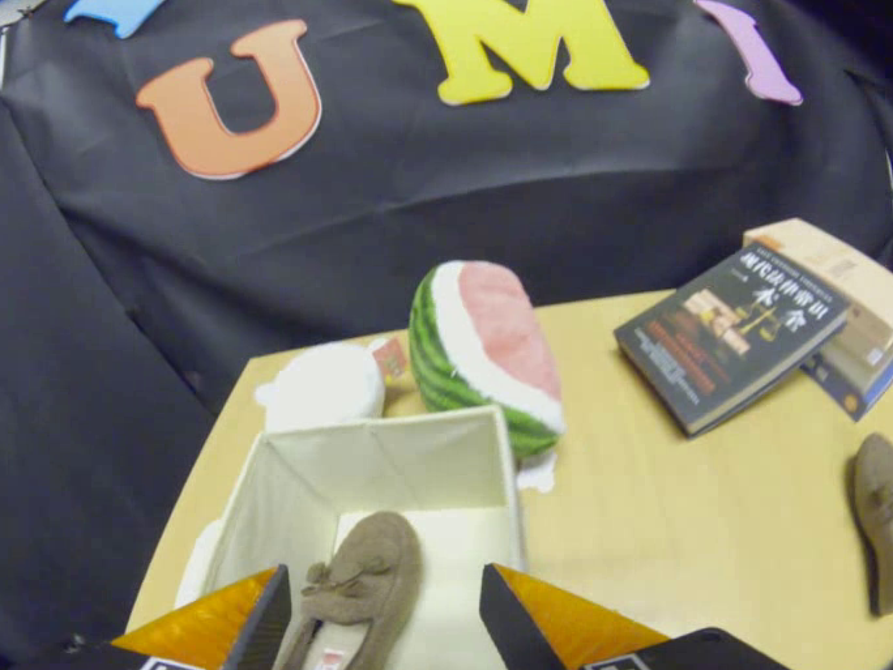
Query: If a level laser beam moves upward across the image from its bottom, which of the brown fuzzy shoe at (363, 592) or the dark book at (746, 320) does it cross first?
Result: The brown fuzzy shoe.
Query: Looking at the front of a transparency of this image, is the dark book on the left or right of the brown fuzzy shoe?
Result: Right.
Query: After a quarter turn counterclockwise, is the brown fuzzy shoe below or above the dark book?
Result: Below.
